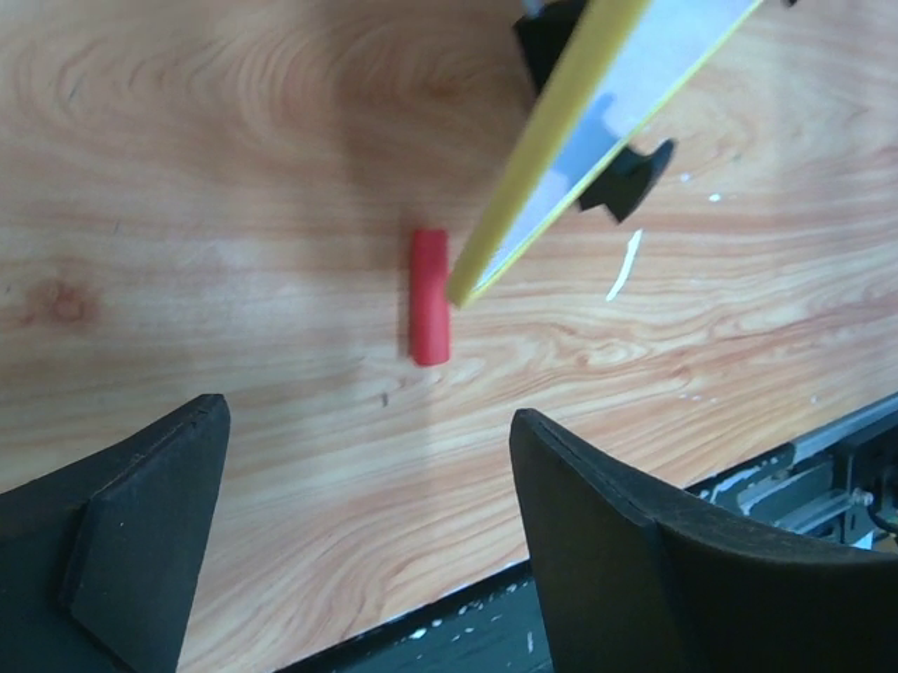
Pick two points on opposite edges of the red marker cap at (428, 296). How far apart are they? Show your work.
Physical span: about 4.2 cm
Edge pixels: (428, 229), (428, 366)
Apparent span = 366 - 229 = 137 px
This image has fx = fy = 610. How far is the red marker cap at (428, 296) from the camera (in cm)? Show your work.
Depth = focal length * physical span / apparent span = 610 * 4.2 / 137 = 18.7 cm
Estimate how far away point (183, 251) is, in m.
0.154
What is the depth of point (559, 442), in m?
0.117
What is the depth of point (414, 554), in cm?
20.4
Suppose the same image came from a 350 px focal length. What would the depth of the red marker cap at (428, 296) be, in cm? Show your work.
Depth = focal length * physical span / apparent span = 350 * 4.2 / 137 = 10.7 cm
